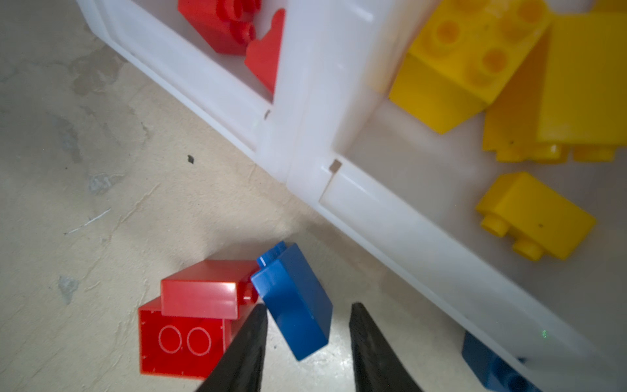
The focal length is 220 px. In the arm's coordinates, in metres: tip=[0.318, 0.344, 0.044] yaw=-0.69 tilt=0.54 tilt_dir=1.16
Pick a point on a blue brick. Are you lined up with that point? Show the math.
Blue brick: at (295, 305)
Where the gripper would land: (307, 318)
Gap right in the image ≈ -0.004 m
Gap up in the image ≈ 0.006 m
Image right, in the arm's axes = (cos(yaw), sin(yaw)) = (cos(-0.69), sin(-0.69)) = (0.771, -0.637)
Image up, in the arm's axes = (-sin(yaw), cos(yaw)) = (0.637, 0.771)
Move = gap right × image right + gap up × image up = -0.004 × (0.771, -0.637) + 0.006 × (0.637, 0.771) = (0.001, 0.007) m
New position = tip + move = (0.318, 0.344) + (0.001, 0.007) = (0.319, 0.351) m
Distance to move = √(0.001² + 0.007²) = 0.007 m
Lined up (within 0.02 m)? 0.007 < 0.02, so yes
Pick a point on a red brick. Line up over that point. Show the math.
Red brick: at (203, 288)
Where the gripper would land: (307, 318)
Gap right in the image ≈ -0.048 m
Gap up in the image ≈ 0.010 m
Image right, in the arm's axes = (cos(yaw), sin(yaw)) = (cos(-0.69), sin(-0.69)) = (0.771, -0.637)
Image up, in the arm's axes = (-sin(yaw), cos(yaw)) = (0.637, 0.771)
Move = gap right × image right + gap up × image up = -0.048 × (0.771, -0.637) + 0.010 × (0.637, 0.771) = (-0.031, 0.038) m
New position = tip + move = (0.318, 0.344) + (-0.031, 0.038) = (0.287, 0.382) m
Distance to move = √((-0.031)² + 0.038²) = 0.049 m
Lined up already (within 0.02 m)? 0.049 ≥ 0.02, so no
